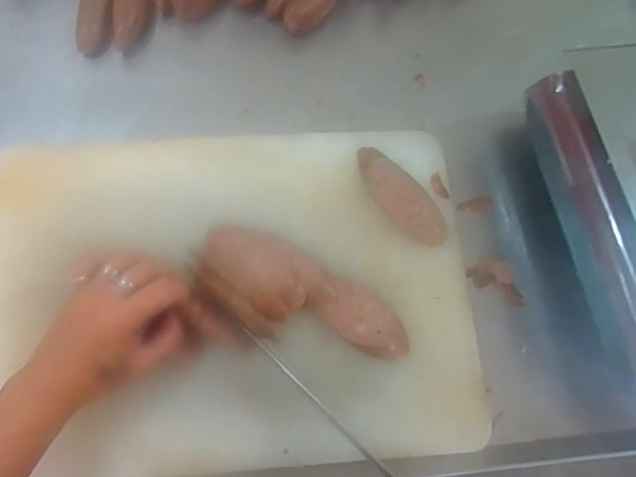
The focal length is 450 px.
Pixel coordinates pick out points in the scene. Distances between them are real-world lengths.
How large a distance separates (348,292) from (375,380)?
0.08 m

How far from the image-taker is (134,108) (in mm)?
481

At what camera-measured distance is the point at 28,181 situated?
16.10 inches

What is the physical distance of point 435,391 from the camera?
38.9 cm

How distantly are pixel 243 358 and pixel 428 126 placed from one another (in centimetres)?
30.9

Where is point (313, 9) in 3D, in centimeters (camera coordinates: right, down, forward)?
(-0.5, -25.5, 50.6)

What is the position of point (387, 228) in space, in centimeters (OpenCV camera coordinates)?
(6.4, -0.9, 41.9)

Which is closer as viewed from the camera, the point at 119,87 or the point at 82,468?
the point at 82,468

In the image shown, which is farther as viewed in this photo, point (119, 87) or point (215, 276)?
point (119, 87)

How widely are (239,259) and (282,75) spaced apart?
24.5 centimetres

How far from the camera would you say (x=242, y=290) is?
0.36 meters

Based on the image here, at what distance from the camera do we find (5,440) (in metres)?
0.29

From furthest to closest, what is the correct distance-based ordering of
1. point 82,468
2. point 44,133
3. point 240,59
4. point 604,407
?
point 240,59 > point 44,133 > point 604,407 > point 82,468

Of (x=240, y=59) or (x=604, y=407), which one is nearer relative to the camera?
(x=604, y=407)

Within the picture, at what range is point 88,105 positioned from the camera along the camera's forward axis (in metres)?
0.48

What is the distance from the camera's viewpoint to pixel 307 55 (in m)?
0.53

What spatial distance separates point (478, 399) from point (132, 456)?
0.946ft

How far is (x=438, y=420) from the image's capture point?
0.38m

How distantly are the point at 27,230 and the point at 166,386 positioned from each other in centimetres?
18.7

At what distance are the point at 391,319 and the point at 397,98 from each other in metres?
0.26

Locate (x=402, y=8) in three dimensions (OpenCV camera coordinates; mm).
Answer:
(105, -289, 575)

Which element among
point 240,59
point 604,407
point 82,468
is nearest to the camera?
point 82,468

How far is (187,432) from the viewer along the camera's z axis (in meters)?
0.36
